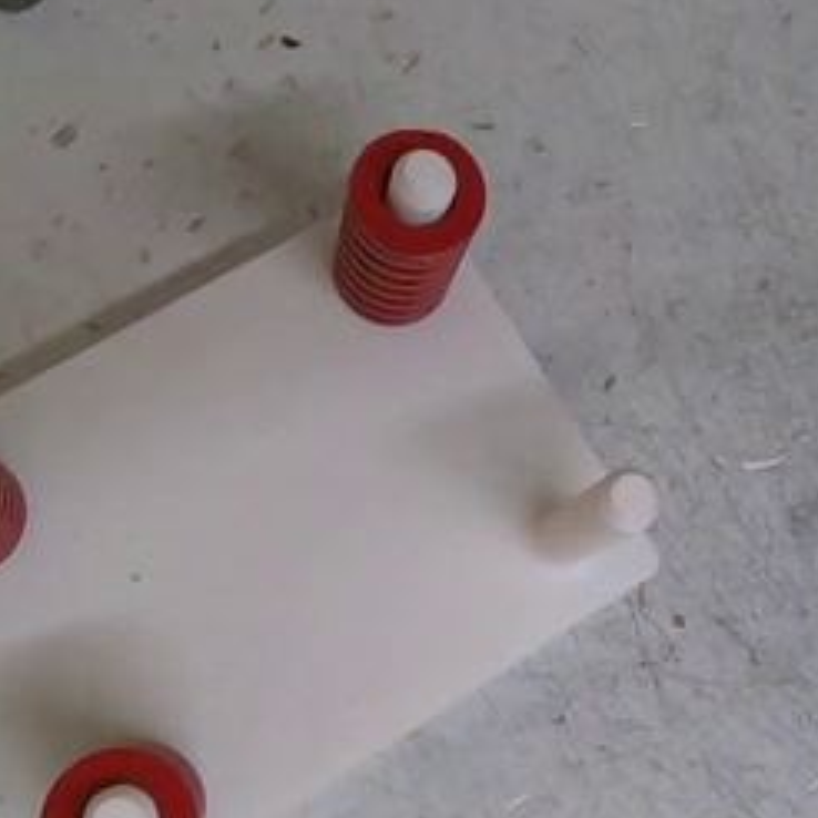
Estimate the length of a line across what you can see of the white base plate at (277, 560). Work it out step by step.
Actual size ≈ 11.8 cm
Edges: (124, 331), (393, 738)
Size in the image = √((393 - 124)² + (738 - 331)²) = 488 px
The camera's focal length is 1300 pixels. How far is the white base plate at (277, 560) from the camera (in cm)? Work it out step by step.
Distance = focal length × actual size / size in the image = 1300 × 11.8 / 488 = 31.4 cm
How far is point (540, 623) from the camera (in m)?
0.322
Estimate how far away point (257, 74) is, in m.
0.343
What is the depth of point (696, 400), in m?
0.353
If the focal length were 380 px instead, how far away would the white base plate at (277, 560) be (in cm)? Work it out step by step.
Distance = focal length × actual size / size in the image = 380 × 11.8 / 488 = 9.2 cm
